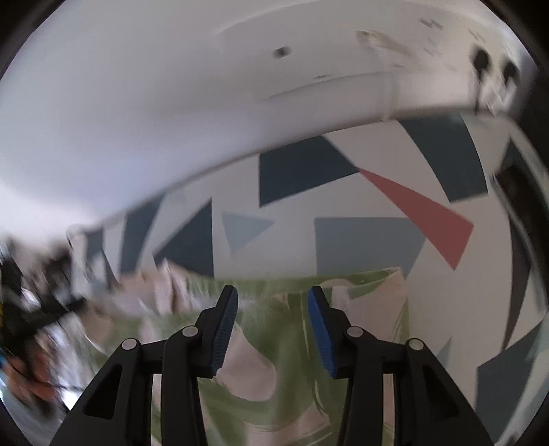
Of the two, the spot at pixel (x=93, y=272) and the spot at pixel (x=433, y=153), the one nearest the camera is the spot at pixel (x=433, y=153).
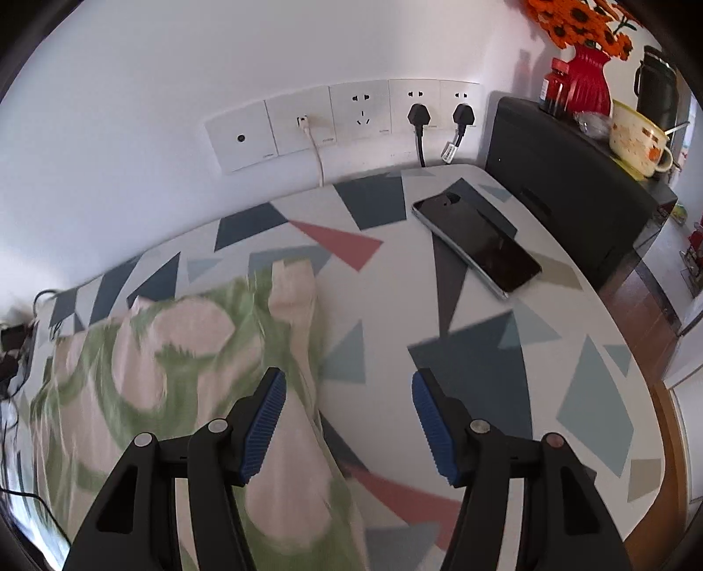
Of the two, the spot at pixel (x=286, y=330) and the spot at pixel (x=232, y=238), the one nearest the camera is the spot at pixel (x=286, y=330).
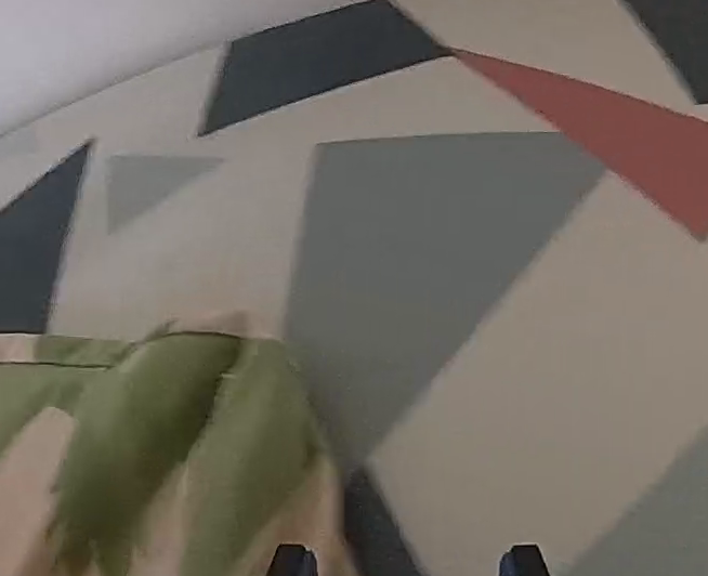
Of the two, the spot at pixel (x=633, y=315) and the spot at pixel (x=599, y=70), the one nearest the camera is the spot at pixel (x=633, y=315).
